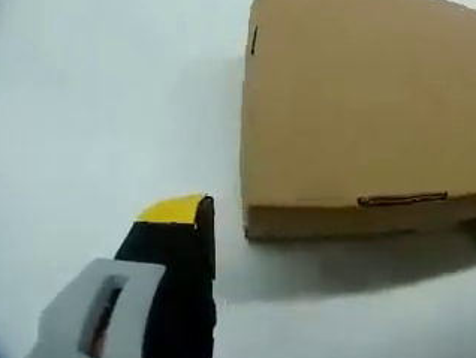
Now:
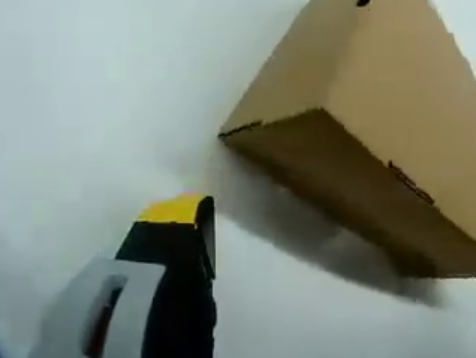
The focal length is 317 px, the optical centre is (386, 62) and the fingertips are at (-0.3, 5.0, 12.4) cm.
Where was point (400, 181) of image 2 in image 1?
[391, 205]
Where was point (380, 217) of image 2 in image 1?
[417, 226]
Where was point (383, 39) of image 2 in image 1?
[299, 58]
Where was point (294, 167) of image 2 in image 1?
[304, 234]
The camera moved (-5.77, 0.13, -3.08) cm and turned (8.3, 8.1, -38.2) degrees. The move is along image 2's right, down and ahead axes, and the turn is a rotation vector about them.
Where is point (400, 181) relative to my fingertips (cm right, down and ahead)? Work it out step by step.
Match in image 1: (391, 205)
Lens distortion: significant, but it mostly cancels in the depth
Corrected for the turn = (391, 205) rotated by (-8.3, -8.1, 38.2) degrees = (232, 220)
Parallax in x = 232 - 400 = -168 px
Pixels from centre = 232 - 386 = -154 px
Depth = (focal length * move right - pixels from centre * move ahead) / parallax = (317 * (-5.77) - (-154) * (-3.08)) / (-168) = (-1829.09 - 474.32) / (-168) = -2303.41 / (-168) = 13.7 cm
Right of the camera: about 0.6 cm
Down from the camera: about 5.4 cm
From the fingertips = (right, down, depth) - fingertips = (0.6, 5.4, 13.7) - (-0.3, 5.0, 12.4) = (0.9, 0.4, 1.3) cm
Between the fingers? maybe
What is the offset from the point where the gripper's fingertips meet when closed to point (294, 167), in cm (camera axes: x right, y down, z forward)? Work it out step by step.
Match in image 1: (304, 234)
Lens distortion: too large to triangulate
Depth: about 15.4 cm
Right of the camera: about -4.8 cm
Down from the camera: about 5.4 cm
From the fingertips = (right, down, depth) - fingertips = (-4.8, 5.4, 15.4) - (-0.3, 5.0, 12.4) = (-4.5, 0.4, 3.0) cm
Between the fingers? no
